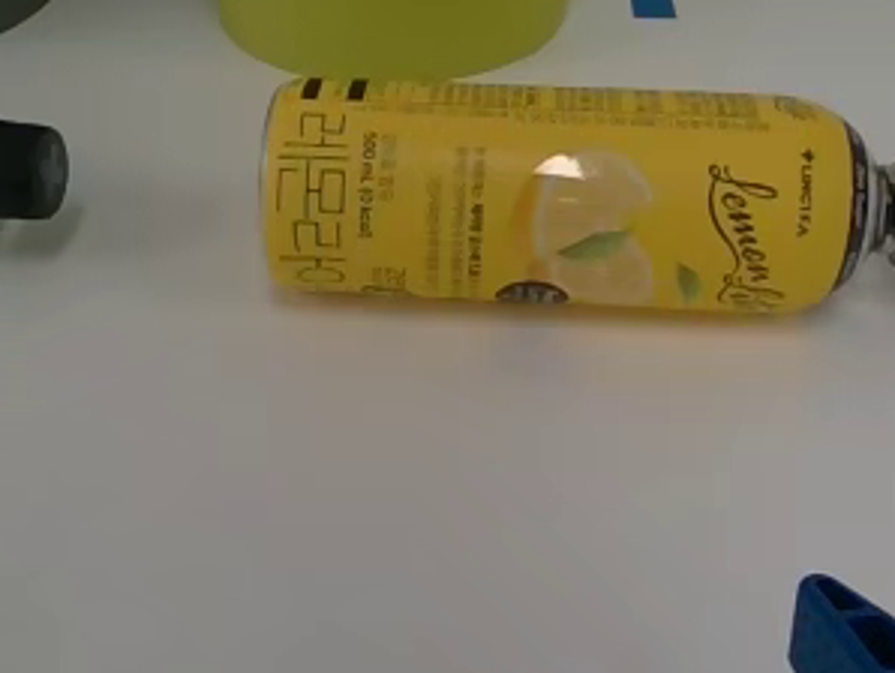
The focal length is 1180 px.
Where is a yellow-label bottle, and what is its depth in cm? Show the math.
Position in the image: (551, 196)
Opposite edges: (624, 305), (634, 92)
Span in pixels = √((634 − 624)² + (305 − 92)²) = 213 px
Real span ≈ 6.1 cm
Depth = focal length × real span ÷ span in pixels = 1180 × 6.1 ÷ 213 = 33.8 cm
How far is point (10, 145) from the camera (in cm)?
36.3
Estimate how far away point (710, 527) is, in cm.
29.4
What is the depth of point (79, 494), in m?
0.31
